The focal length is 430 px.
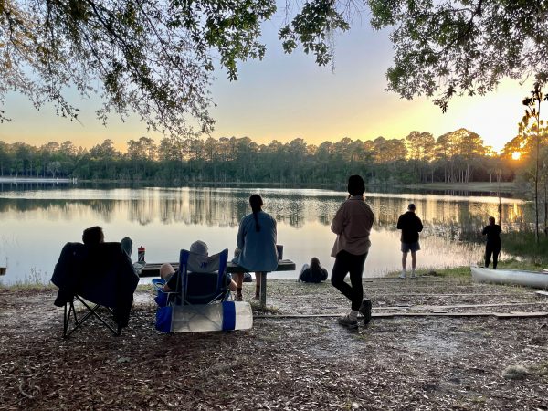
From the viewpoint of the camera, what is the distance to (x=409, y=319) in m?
5.05

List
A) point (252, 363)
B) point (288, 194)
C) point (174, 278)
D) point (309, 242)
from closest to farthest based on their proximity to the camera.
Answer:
point (252, 363)
point (174, 278)
point (309, 242)
point (288, 194)

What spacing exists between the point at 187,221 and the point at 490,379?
2744 centimetres

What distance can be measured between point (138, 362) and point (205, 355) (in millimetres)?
542

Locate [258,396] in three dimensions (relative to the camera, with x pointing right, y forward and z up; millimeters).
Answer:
(-103, 2961, -1304)

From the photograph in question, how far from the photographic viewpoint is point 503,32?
7.25 m

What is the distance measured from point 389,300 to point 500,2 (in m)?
4.98

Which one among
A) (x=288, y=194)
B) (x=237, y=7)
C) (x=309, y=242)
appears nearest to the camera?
(x=237, y=7)

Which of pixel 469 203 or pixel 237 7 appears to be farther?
pixel 469 203

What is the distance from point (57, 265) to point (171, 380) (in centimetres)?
171

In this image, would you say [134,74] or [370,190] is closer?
[134,74]

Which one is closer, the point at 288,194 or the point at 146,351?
the point at 146,351

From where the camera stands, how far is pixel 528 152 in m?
24.5

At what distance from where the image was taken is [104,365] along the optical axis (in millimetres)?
3434

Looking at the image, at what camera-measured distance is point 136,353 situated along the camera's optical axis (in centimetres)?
374

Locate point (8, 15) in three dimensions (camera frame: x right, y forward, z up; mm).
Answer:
(-3386, 5547, 2419)

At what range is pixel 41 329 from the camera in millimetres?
4375

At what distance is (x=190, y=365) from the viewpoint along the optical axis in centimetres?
347

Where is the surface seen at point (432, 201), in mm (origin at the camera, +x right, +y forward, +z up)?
(17285, 47406, 448)

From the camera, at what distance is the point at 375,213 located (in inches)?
1367

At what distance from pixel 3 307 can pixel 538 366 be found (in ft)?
19.0

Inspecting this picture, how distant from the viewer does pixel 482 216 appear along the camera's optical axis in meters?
27.5

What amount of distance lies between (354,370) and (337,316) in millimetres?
1620
